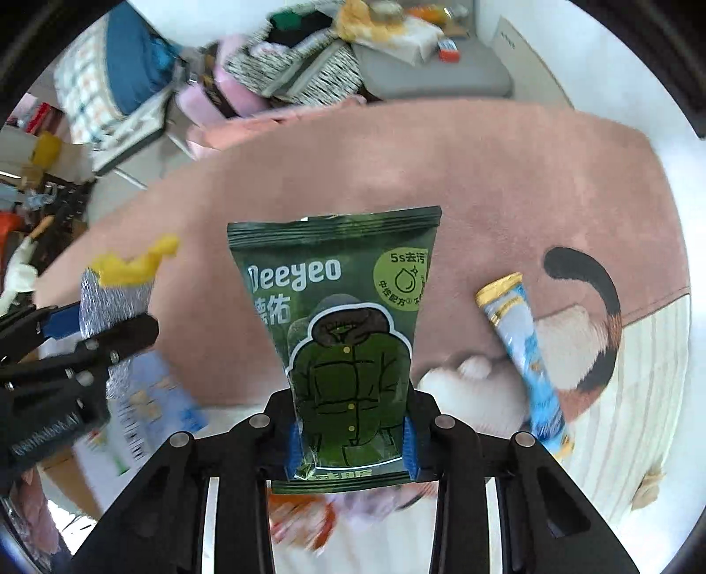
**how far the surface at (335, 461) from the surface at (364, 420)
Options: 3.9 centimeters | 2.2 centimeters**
2.2 centimeters

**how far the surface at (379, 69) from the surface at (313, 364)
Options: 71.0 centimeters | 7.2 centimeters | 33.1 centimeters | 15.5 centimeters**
71.0 centimeters

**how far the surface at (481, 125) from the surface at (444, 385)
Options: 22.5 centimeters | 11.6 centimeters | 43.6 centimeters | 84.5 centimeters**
22.5 centimeters

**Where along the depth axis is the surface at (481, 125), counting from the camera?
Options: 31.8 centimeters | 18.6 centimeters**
18.6 centimeters

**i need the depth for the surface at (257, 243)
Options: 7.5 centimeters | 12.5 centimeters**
7.5 centimeters

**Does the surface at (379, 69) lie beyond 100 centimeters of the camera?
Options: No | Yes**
No

